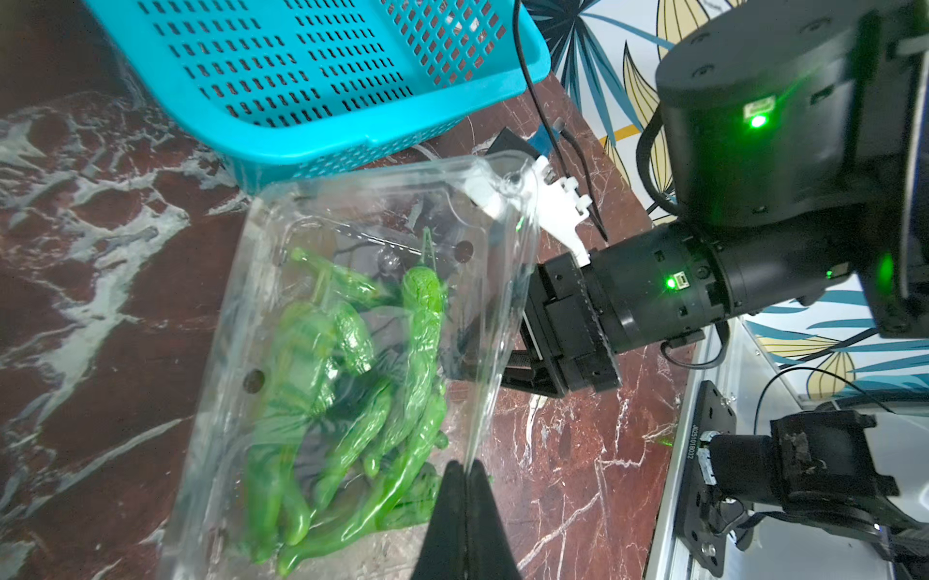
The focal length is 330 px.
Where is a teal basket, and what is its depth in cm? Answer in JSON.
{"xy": [352, 136], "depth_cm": 14.3}
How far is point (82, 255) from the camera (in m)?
0.164
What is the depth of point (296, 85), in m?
0.250
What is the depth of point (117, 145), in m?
0.184
